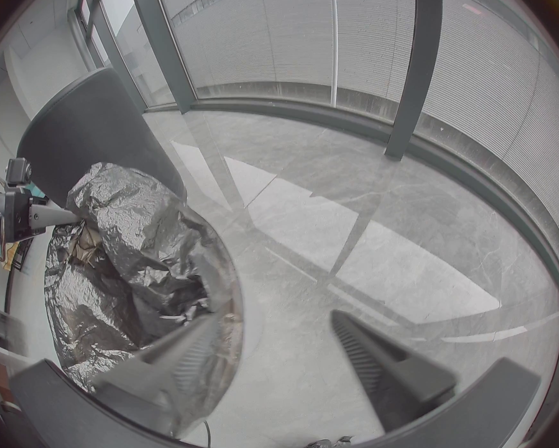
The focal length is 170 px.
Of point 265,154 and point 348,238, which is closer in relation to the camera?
point 348,238

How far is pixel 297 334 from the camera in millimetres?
280

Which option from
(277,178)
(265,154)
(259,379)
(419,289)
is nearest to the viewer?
(259,379)

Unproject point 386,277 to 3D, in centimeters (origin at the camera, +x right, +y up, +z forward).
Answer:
(23.5, -11.5, 31.5)

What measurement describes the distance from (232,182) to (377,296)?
515mm

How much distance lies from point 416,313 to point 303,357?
25.2 centimetres

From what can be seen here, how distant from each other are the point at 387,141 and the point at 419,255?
1.554 feet

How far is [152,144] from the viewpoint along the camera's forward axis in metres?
0.33

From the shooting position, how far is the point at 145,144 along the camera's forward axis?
11.97 inches

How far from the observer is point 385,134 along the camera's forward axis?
1.777 ft

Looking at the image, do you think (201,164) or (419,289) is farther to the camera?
(201,164)

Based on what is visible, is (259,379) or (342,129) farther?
(342,129)

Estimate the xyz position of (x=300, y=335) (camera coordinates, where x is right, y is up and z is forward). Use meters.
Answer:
(0.042, -0.213, 0.278)

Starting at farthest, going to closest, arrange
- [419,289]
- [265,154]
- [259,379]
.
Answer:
[265,154] > [419,289] > [259,379]

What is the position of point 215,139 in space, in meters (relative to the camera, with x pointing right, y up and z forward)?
(-0.307, 0.414, 0.722)

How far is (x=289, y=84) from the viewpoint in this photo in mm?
678

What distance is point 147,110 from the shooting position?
163.6 centimetres

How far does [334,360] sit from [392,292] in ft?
0.60

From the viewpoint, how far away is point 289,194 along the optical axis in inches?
18.40

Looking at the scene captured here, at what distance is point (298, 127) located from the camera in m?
0.69

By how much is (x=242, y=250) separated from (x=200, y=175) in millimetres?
374

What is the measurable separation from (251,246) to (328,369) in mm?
308

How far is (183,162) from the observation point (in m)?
0.65
